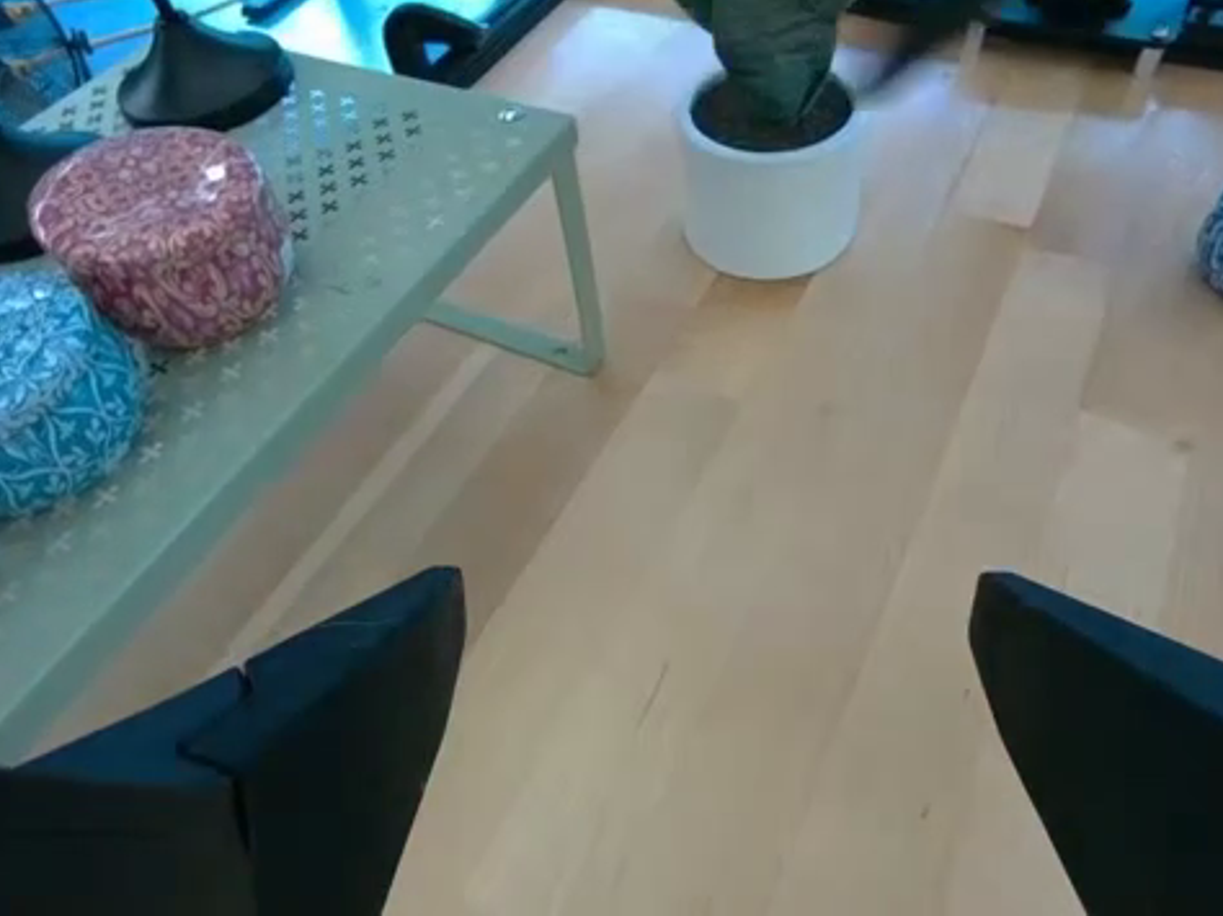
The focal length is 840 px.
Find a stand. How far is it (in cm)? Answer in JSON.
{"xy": [212, 76], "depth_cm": 31.9}
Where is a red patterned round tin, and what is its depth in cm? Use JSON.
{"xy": [156, 218], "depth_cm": 22.3}
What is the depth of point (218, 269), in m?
0.231
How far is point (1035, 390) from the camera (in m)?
0.387
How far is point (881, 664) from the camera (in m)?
0.317
